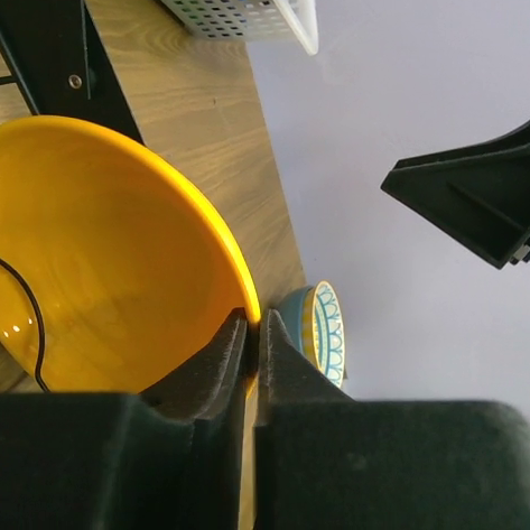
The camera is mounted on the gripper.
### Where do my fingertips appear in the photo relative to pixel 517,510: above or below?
above

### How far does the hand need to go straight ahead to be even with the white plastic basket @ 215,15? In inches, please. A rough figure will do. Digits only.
12

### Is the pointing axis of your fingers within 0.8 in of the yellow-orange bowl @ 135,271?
no

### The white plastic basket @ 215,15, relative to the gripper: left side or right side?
left

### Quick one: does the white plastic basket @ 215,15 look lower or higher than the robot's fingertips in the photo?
higher

